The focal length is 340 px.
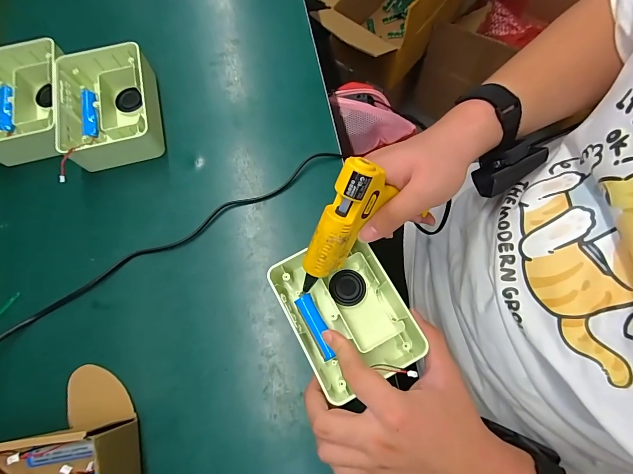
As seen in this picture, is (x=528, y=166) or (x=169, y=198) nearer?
(x=528, y=166)

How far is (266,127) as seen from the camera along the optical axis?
44.1 centimetres

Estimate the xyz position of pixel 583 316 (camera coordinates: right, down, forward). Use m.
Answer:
(0.222, 0.066, 0.282)

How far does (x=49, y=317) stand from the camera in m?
0.37

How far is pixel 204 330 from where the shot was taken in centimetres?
36.7

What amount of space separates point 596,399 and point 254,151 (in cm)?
42.3

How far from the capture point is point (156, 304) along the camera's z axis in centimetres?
37.4

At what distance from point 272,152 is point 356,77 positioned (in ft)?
2.52

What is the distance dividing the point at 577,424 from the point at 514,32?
1169mm

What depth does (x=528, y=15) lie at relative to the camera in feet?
3.43

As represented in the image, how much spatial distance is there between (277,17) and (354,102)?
0.21m

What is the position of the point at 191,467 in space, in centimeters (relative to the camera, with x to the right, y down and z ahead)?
(-12.1, 22.2, 32.6)

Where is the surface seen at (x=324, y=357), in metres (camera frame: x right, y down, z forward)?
(0.008, 0.119, 0.336)

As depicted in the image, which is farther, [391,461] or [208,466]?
[208,466]

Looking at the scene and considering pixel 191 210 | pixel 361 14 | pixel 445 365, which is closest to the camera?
pixel 445 365

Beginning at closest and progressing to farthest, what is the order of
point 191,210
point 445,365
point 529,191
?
point 445,365 → point 529,191 → point 191,210

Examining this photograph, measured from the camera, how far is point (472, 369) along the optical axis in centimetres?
38.8

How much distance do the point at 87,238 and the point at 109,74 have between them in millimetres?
209

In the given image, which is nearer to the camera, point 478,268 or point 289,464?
point 289,464

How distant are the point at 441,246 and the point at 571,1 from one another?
1.10 metres

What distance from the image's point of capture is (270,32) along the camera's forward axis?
1.598 ft

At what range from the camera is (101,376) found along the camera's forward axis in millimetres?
352

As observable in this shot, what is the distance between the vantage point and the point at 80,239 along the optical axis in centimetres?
40.6
